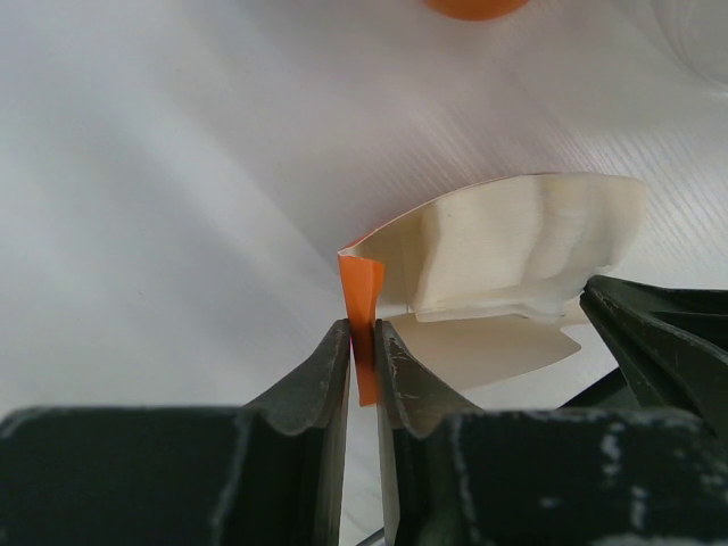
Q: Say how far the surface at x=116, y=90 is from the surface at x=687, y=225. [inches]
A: about 13.5 in
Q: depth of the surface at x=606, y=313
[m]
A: about 0.175 m
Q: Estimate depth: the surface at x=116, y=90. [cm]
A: about 25.8 cm
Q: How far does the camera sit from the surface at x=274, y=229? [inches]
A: about 10.7 in
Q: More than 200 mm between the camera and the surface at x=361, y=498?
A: yes
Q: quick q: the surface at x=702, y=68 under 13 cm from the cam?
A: no
